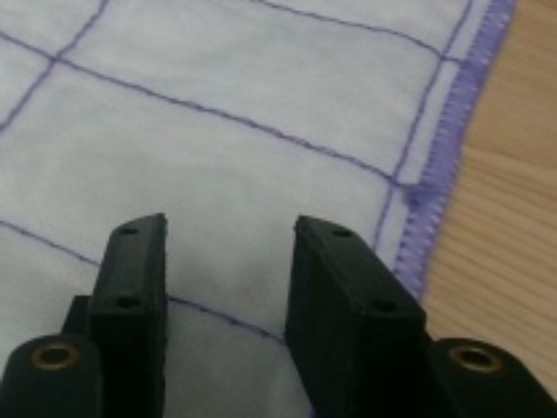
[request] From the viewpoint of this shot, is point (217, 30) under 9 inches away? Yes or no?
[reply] yes
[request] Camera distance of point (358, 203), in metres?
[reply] Roughly 0.13 metres.
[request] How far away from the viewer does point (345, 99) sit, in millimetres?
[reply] Estimated at 152 millimetres.
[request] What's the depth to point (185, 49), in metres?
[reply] 0.15 metres or so.
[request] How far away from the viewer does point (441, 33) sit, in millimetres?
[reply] It's roughly 172 millimetres from the lens.
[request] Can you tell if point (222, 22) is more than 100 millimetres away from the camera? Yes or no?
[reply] yes
